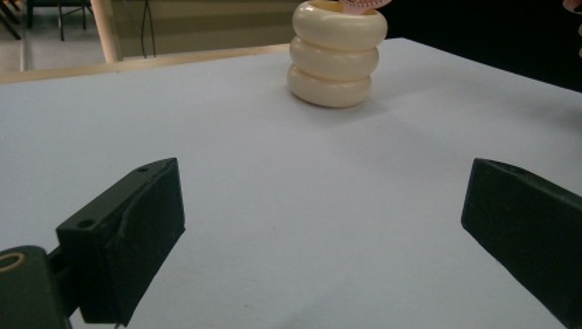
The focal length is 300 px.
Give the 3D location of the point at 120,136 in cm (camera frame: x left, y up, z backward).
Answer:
(15.1, 2.5, -26.1)

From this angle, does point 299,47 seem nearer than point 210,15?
Yes

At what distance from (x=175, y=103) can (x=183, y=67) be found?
0.365 ft

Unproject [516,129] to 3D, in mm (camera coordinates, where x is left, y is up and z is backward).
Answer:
(-271, 43, -355)

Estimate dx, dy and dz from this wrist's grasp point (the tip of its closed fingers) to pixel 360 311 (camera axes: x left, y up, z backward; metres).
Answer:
(-0.026, -0.075, -0.043)

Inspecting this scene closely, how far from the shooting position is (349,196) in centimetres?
22.7

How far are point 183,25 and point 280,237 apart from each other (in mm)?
1529

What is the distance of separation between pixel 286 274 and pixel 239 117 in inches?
7.35

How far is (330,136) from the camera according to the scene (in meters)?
0.30

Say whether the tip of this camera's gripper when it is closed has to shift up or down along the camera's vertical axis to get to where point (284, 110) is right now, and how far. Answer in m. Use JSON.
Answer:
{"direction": "up", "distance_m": 0.063}

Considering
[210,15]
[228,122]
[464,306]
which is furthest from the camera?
[210,15]

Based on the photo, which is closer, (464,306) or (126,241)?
(126,241)

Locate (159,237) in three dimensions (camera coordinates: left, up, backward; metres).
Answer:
(0.036, -0.020, -0.080)

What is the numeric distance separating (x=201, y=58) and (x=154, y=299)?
41.2 centimetres

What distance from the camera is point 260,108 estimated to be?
0.33 m

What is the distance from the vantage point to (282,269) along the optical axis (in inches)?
6.72

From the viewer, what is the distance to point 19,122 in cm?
26.3

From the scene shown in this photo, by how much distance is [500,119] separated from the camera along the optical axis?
37.3 cm

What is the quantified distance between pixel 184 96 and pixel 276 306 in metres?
0.26

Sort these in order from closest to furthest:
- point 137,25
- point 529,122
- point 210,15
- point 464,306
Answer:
1. point 464,306
2. point 529,122
3. point 137,25
4. point 210,15

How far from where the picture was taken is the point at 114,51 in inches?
56.79

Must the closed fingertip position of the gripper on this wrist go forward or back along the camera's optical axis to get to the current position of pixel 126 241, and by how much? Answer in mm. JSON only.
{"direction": "back", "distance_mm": 45}

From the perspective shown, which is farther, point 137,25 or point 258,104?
point 137,25

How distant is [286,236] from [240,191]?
0.170ft

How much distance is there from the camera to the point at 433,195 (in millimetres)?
238

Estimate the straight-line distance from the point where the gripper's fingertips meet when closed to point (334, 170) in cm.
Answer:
14.2

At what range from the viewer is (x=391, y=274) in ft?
0.57
